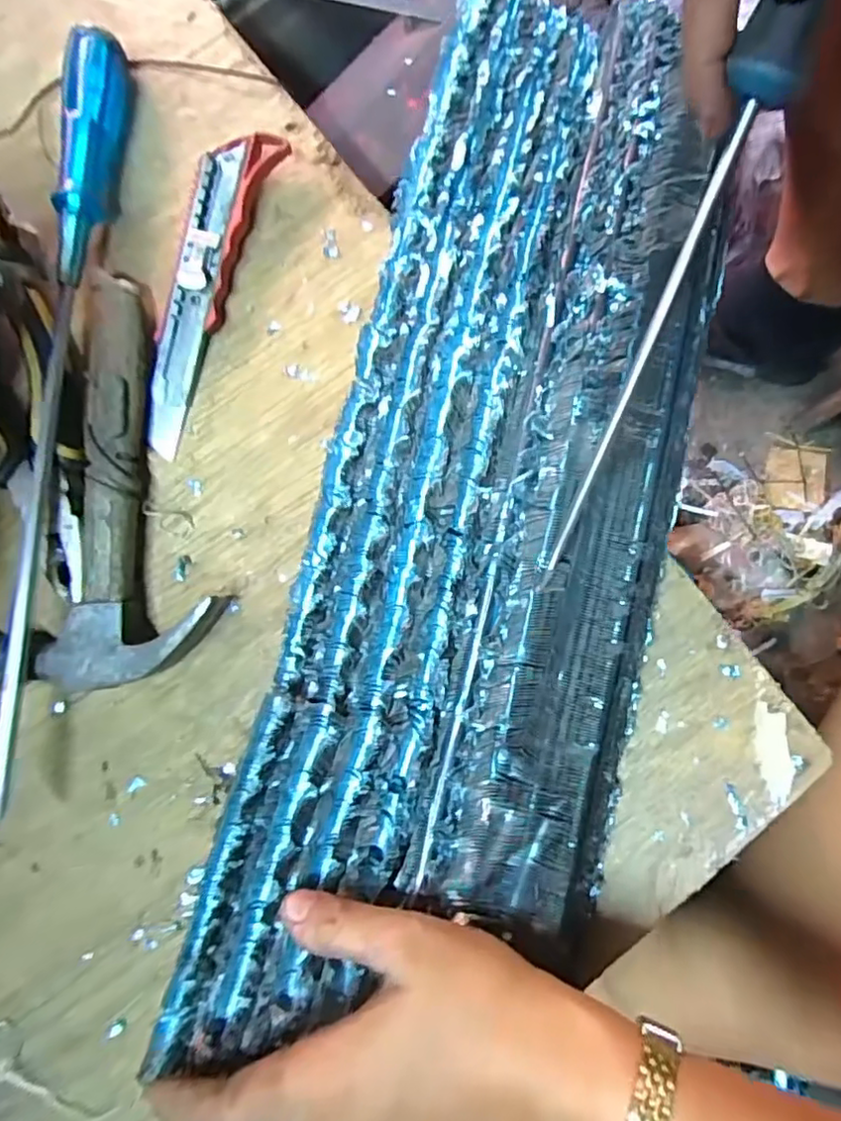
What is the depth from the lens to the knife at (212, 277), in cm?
30.5
